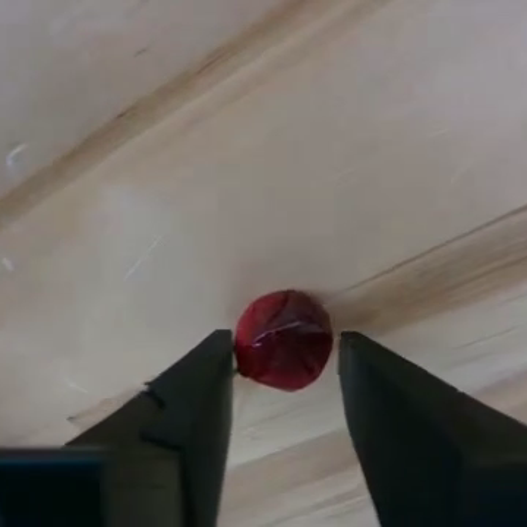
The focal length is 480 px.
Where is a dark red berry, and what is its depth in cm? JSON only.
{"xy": [283, 340], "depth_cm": 10.0}
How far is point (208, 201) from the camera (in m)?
0.095
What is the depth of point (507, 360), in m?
0.117
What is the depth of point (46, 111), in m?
0.086
